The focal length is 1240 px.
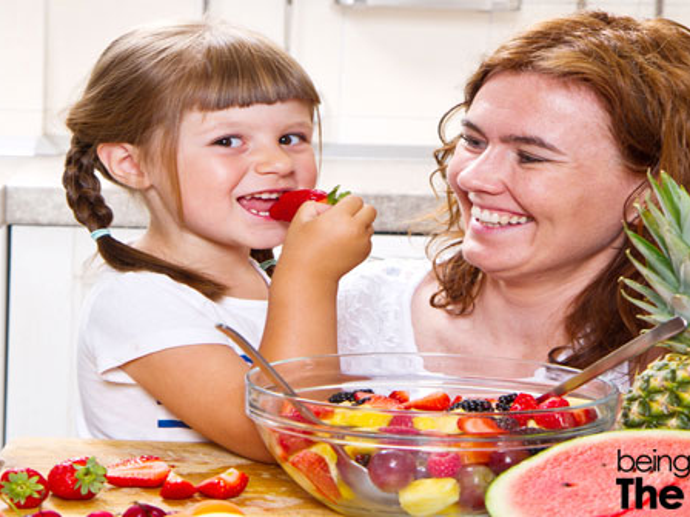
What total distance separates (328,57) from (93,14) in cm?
63

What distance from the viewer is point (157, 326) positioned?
1.43m

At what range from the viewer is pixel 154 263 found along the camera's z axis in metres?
1.59

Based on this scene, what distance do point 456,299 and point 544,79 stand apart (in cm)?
36

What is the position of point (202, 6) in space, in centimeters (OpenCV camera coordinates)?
(-37, -66, 323)

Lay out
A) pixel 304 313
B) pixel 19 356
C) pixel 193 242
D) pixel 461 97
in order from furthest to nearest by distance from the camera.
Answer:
pixel 461 97
pixel 19 356
pixel 193 242
pixel 304 313

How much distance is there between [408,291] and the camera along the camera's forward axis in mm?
1856

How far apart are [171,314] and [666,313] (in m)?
0.60

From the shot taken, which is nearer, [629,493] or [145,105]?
[629,493]

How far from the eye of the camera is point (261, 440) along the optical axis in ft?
4.12

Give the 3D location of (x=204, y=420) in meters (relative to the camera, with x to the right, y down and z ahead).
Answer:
(-0.15, 0.17, 1.33)

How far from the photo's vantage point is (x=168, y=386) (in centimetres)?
140

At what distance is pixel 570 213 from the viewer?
1.55 m

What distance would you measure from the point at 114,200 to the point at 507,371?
1441 millimetres

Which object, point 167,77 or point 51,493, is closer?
point 51,493

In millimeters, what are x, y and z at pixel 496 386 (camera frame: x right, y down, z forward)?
(154, 131, 1264)

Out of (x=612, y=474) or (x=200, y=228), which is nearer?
(x=612, y=474)

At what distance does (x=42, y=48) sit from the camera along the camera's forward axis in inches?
122

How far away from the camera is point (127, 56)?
66.3 inches

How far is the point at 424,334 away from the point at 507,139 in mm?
360

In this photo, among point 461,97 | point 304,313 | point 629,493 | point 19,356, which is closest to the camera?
point 629,493

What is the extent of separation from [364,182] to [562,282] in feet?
4.02

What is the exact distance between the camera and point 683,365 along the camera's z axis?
1.06 metres
